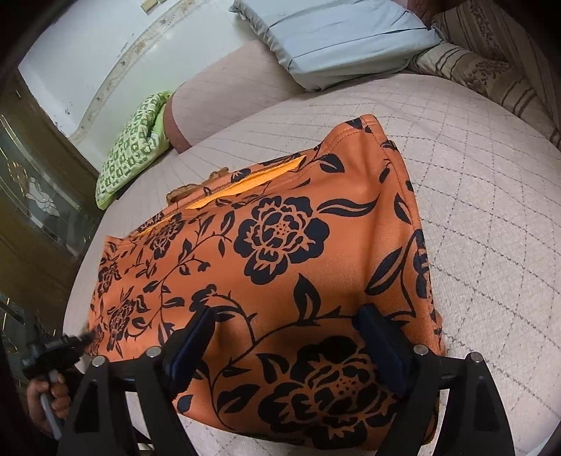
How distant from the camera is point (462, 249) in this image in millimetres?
117

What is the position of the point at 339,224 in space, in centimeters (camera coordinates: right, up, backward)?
(3.7, 1.4, -13.6)

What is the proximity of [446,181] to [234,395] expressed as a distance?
0.24m

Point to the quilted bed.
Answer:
(491, 218)

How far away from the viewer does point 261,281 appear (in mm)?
139

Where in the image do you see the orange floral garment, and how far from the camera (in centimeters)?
(281, 253), 14.4 centimeters

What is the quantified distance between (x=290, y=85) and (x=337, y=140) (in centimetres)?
40.7

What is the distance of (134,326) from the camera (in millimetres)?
154

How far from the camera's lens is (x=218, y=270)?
15.9 cm

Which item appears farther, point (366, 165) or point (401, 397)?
point (366, 165)

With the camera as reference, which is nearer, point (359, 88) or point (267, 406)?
point (267, 406)

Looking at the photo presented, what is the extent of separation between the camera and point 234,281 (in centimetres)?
14.7

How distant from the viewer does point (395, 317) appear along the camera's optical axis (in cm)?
9.8

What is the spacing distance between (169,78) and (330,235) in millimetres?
969

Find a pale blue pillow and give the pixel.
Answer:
(344, 39)

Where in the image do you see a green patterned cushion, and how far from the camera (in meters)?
[135,140], 0.582 meters

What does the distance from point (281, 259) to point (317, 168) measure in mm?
91

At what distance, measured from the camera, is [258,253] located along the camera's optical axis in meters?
0.15

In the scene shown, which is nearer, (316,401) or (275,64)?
(316,401)

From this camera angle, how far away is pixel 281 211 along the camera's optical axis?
0.531 ft

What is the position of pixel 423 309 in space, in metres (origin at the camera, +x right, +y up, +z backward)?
(0.071, -0.032, -0.090)
